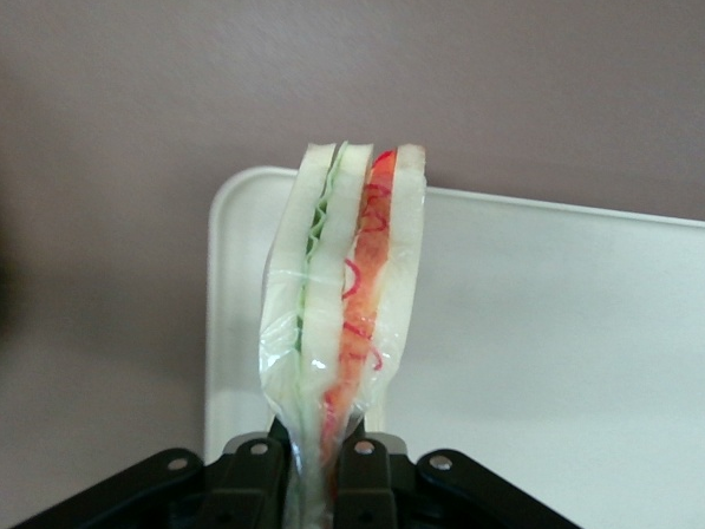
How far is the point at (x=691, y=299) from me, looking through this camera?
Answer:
Approx. 279mm
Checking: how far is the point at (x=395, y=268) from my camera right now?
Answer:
Approx. 145mm
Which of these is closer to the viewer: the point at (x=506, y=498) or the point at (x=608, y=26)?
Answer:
The point at (x=506, y=498)
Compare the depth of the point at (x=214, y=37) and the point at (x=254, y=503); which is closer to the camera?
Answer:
The point at (x=254, y=503)
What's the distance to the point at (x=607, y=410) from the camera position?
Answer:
Approx. 304mm
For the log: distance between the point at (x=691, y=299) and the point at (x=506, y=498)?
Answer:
Approx. 257mm
